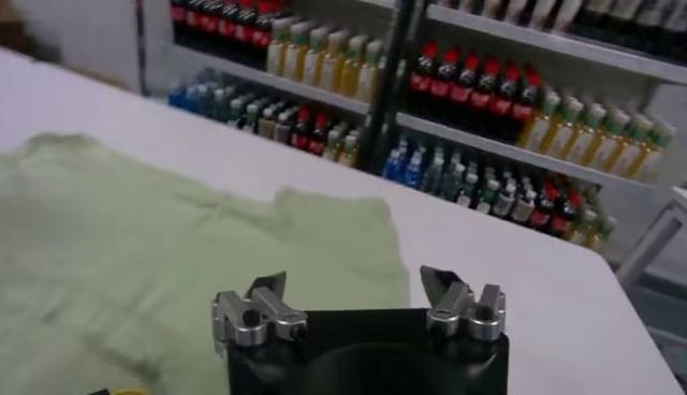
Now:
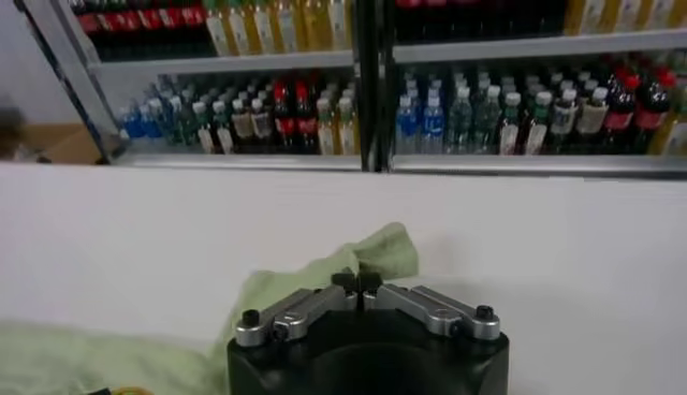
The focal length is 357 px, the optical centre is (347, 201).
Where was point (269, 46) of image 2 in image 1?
[309, 80]
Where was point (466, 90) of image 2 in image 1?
[441, 161]
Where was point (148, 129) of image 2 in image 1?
[187, 104]
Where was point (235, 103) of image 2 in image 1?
[266, 110]
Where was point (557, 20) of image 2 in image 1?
[513, 135]
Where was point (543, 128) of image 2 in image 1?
[488, 206]
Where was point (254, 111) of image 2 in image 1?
[279, 121]
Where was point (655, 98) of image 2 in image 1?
[566, 210]
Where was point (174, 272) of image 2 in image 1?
[251, 182]
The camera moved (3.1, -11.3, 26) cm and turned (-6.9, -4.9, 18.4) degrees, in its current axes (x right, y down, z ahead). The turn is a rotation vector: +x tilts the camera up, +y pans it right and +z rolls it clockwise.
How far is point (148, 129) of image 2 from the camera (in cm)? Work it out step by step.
Same point in image 1: (187, 104)
Lens distortion: small
Corrected for the turn = (187, 104) rotated by (6.9, 4.9, -18.4) degrees = (189, 113)
Disparity in x = 189 − 148 = 41 px
Pixels from centre = 189 − 347 = -158 px
Depth = (focal length × move right − pixels from centre × move ahead) / disparity = (357 × 3.1 − (-158) × 26) / 41 = (1106.7 − (-4108)) / 41 = 5214.7 / 41 = 127.2 cm
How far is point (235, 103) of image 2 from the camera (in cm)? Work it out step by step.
Same point in image 1: (266, 110)
Lens distortion: small
Corrected for the turn = (266, 110) rotated by (6.9, 4.9, -18.4) degrees = (263, 92)
Disparity in x = 263 − 235 = 28 px
Pixels from centre = 263 − 347 = -84 px
Depth = (focal length × move right − pixels from centre × move ahead) / disparity = (357 × 3.1 − (-84) × 26) / 28 = (1106.7 − (-2184)) / 28 = 3290.7 / 28 = 117.5 cm
